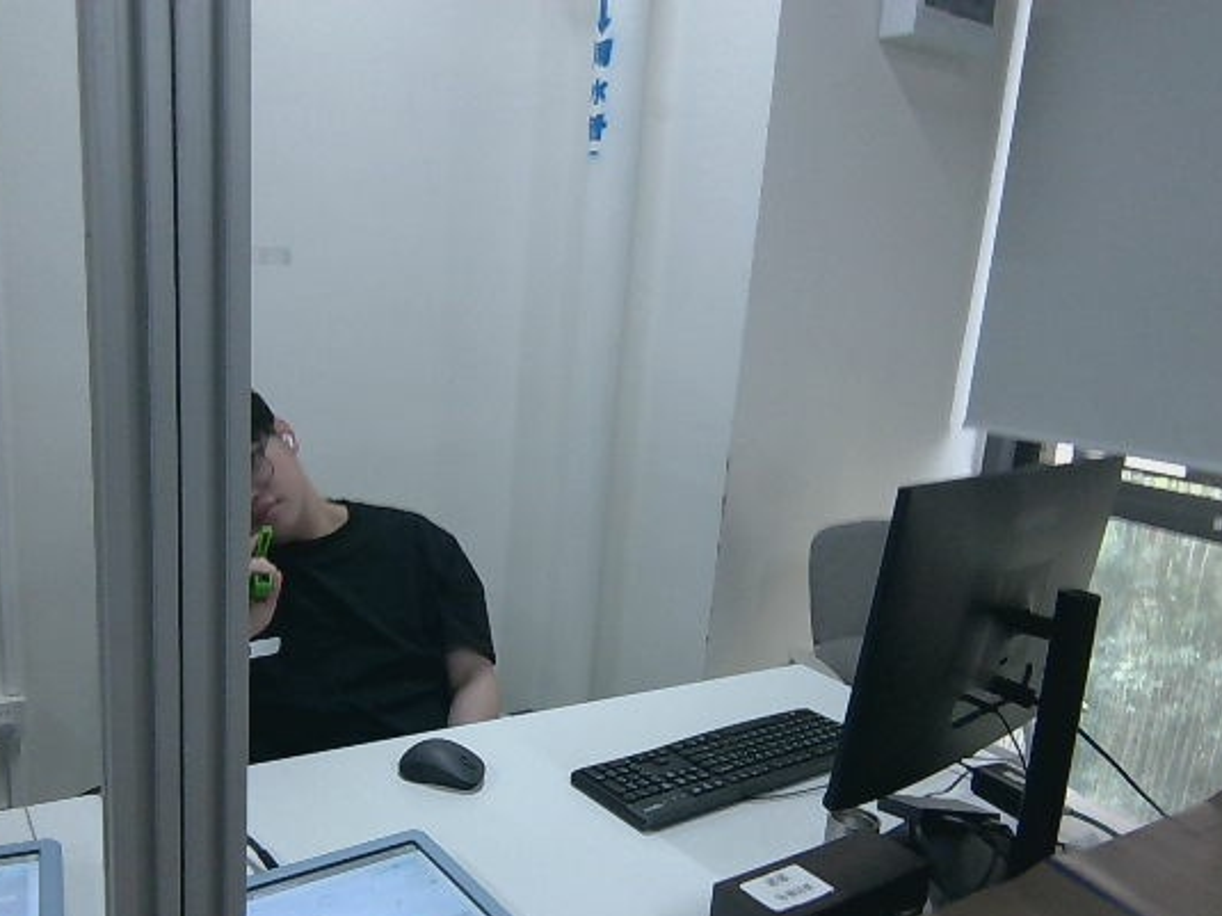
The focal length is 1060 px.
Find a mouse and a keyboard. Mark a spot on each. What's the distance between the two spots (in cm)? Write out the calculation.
Mouse: at (437, 764), depth ≈ 127.6 cm
Keyboard: at (665, 786), depth ≈ 128.1 cm
Difference in the image plane ≈ 27.7 cm
Depth difference = 128.1 - 127.6 = 0.5 cm
Distance = √(difference in the image plane² + depth difference²) = √(27.7² + 0.5²) = 27.7 cm
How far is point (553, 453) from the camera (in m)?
2.736
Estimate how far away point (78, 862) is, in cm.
104.4
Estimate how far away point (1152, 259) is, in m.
2.436
